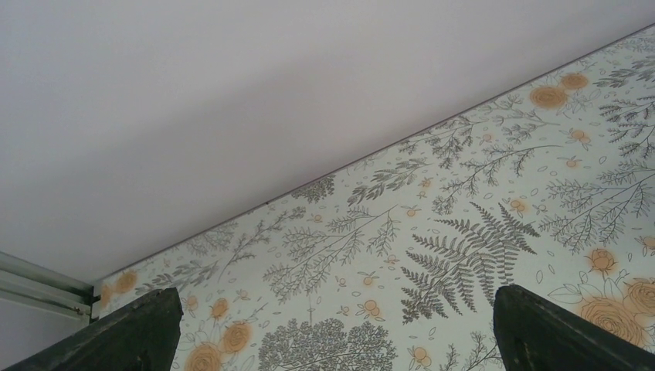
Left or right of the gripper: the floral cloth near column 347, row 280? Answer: right
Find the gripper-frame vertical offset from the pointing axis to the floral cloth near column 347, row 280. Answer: 16.2 cm down
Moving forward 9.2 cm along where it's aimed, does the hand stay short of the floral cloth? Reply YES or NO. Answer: YES
